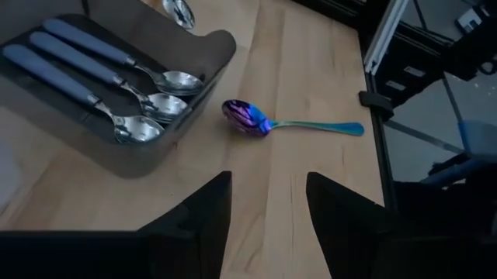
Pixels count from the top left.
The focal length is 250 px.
<question>In a horizontally flipped copy of this photo, which side would the silver spoon at x=178, y=84 be on compared with the teal handle at x=352, y=128, right or left?
(a) left (b) right</question>
<answer>b</answer>
<question>If the silver spoon at x=178, y=84 were exchanged with the teal handle at x=352, y=128, would the silver spoon at x=178, y=84 have to travel rightward in the camera's view?
(a) no (b) yes</question>
<answer>b</answer>
<question>Plotting raw top-origin pixel (x, y) centers on a standard y-up chart, which point sits nearer the chart's bottom, the silver spoon at x=178, y=84 or the teal handle at x=352, y=128?
(a) the teal handle (b) the silver spoon</question>
<answer>b</answer>
